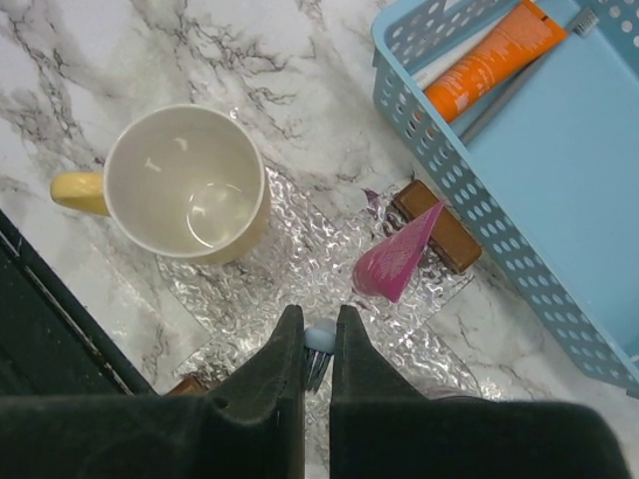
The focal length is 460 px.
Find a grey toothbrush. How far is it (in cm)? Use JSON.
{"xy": [584, 21], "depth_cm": 36.4}
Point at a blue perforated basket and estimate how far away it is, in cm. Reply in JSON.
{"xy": [584, 189], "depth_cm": 35.4}
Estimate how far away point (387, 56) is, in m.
0.271
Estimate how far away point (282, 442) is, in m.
0.076
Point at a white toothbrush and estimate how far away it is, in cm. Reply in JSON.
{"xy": [429, 74], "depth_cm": 35.0}
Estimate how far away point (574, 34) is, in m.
0.369
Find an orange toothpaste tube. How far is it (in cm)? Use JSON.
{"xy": [525, 33], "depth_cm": 34.8}
